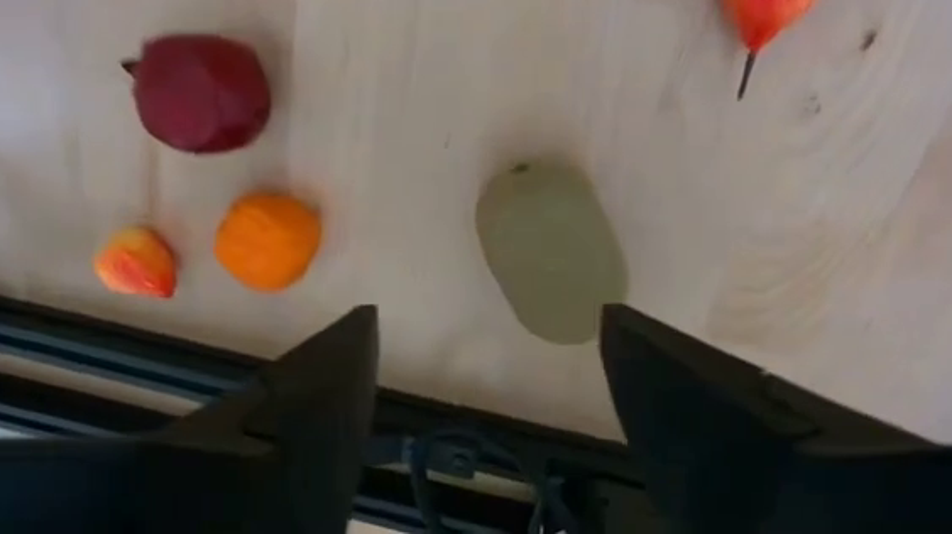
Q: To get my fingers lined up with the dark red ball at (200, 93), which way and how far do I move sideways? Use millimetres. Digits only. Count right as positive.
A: -94
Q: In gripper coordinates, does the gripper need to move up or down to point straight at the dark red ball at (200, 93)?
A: up
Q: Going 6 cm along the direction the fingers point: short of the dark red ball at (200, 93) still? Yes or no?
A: Yes.
